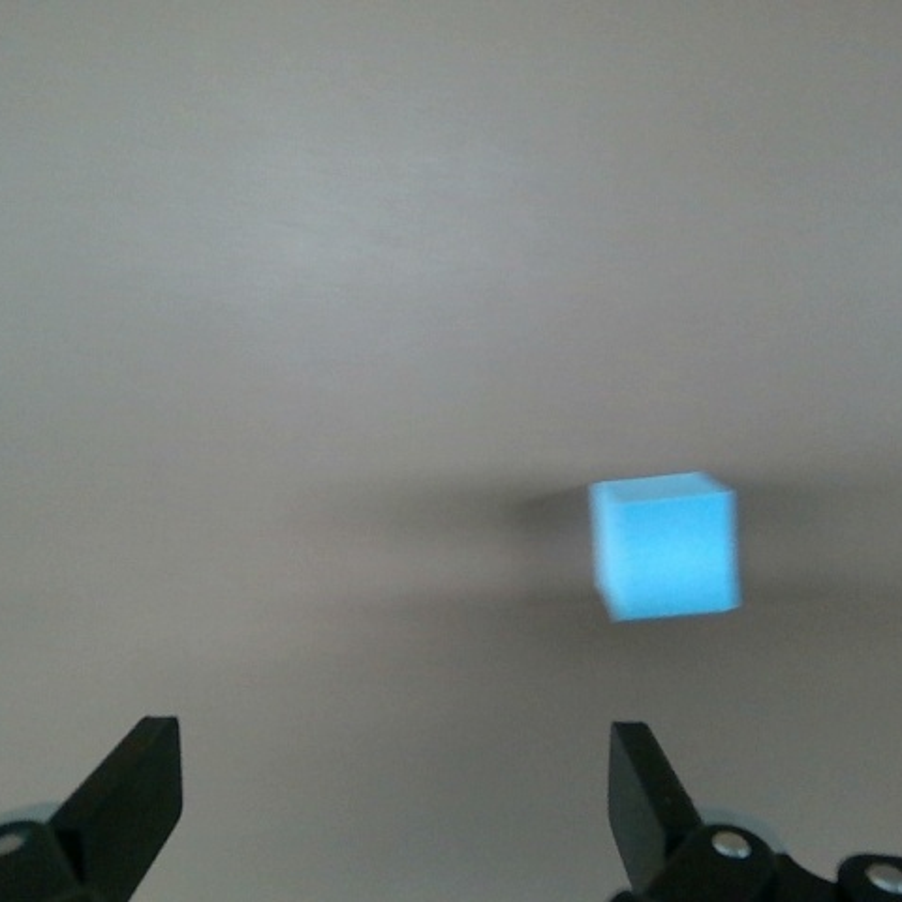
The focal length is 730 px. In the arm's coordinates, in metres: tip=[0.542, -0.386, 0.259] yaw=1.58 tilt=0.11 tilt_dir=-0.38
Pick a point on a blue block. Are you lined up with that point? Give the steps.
Blue block: pixel (664, 547)
Where the gripper would land: (445, 478)
Offset right in the image ~ 0.106 m
Offset up in the image ~ -0.016 m
Image right, in the arm's axes = (cos(yaw), sin(yaw)) = (cos(1.58), sin(1.58)) = (-0.009, 1.000)
Image up, in the arm's axes = (-sin(yaw), cos(yaw)) = (-1.000, -0.009)
Move = offset right * image right + offset up * image up = 0.106 * (-0.009, 1.000) + (-0.016) * (-1.000, -0.009) = (0.015, 0.106) m
New position = tip + move = (0.542, -0.386) + (0.015, 0.106) = (0.557, -0.280) m
Distance to move = sqrt(0.015**2 + 0.106**2) = 0.107 m
Lined up (within 0.02 m)? 0.107 >= 0.02, so no
